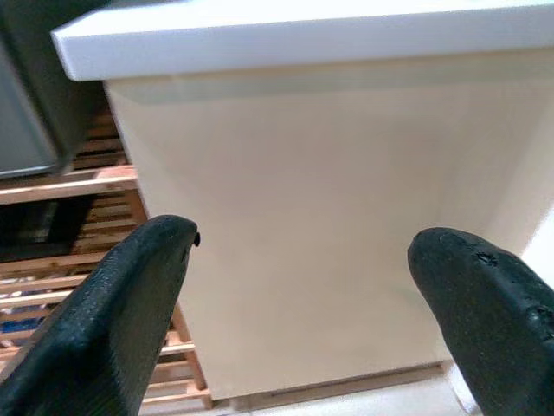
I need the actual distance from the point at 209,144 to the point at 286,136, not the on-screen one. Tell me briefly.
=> Straight line: 7.2 cm.
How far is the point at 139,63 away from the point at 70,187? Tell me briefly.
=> Straight line: 18.0 cm.
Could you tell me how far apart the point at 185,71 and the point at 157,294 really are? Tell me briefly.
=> I'd say 23.6 cm.
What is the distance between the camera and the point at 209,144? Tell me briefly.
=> About 32.5 cm from the camera.
